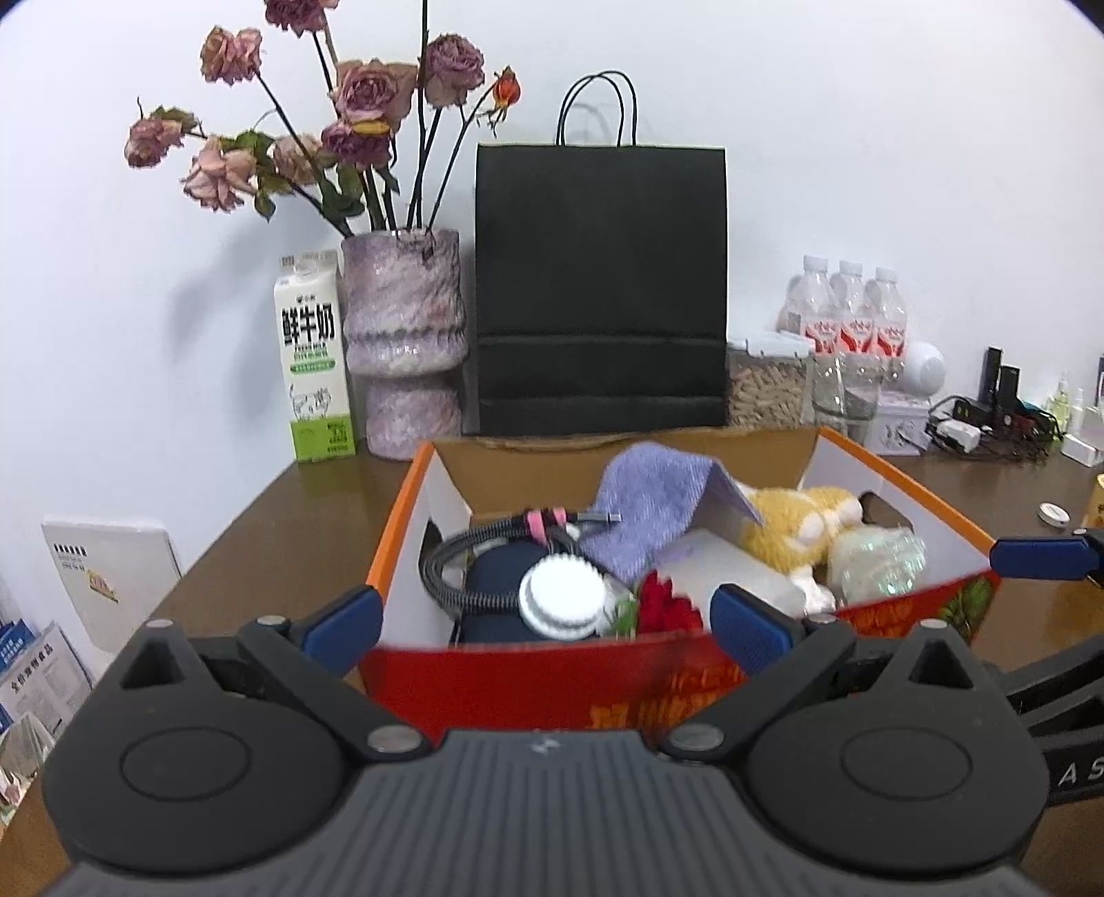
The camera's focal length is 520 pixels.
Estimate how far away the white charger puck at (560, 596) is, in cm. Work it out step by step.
Real size: about 4.0 cm
Opposite edges: (519, 588), (603, 605)
Apparent size = sqrt((603 - 519)^2 + (605 - 588)^2) = 86 px
Distance = focal length * real size / apparent size = 520 * 4.0 / 86 = 24.2 cm
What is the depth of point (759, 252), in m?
0.57
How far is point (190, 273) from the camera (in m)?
0.56
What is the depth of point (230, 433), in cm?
64.2
